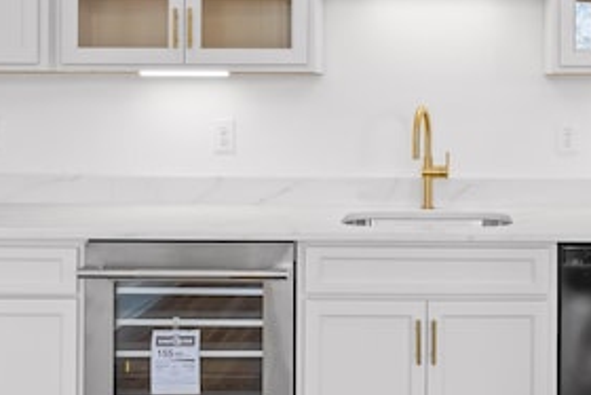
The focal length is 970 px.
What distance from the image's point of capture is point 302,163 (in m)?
3.60

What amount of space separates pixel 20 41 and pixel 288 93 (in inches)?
36.2

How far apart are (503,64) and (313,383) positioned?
4.37 feet

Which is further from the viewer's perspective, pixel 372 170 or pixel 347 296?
pixel 372 170

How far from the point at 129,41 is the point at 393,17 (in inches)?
36.4

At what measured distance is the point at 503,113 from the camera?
3463 millimetres

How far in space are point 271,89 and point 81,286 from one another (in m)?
1.01

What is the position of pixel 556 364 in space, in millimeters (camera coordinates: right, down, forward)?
(770, 497, 2841)

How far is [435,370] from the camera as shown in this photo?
2.90m

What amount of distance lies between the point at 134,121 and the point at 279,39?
2.41ft

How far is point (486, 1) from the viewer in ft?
11.2

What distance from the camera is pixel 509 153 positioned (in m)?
3.47

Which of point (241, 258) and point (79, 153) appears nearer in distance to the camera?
point (241, 258)

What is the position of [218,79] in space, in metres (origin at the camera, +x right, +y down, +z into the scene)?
(-0.28, -0.43, 3.60)

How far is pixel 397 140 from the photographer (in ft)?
11.6

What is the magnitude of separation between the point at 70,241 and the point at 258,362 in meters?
0.66

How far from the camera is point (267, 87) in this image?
3.59m

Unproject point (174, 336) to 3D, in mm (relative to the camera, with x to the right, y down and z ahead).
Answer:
(-348, 405, 2991)

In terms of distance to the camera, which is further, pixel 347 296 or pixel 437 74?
pixel 437 74

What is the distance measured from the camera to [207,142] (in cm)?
363

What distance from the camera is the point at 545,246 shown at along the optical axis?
2809 mm
